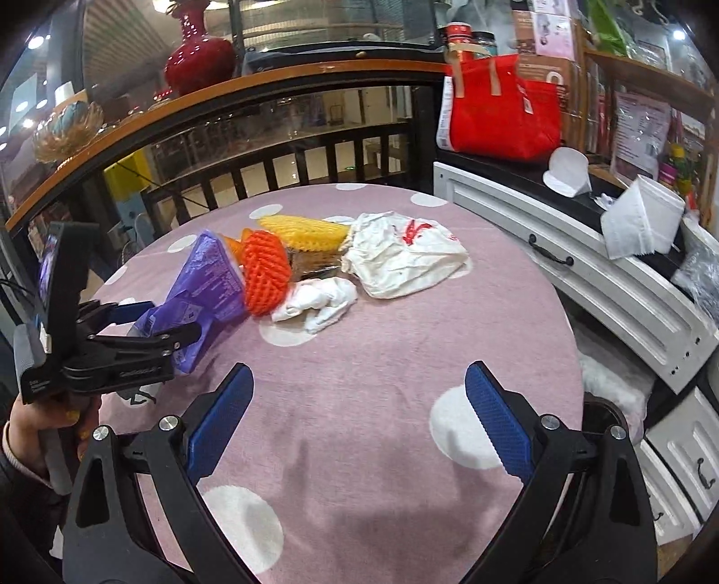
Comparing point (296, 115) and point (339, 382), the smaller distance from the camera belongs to point (339, 382).
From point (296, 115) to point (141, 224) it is 29.3 inches.
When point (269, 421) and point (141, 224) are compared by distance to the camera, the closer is point (269, 421).
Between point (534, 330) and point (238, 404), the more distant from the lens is point (534, 330).
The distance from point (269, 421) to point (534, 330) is 9.4 inches.
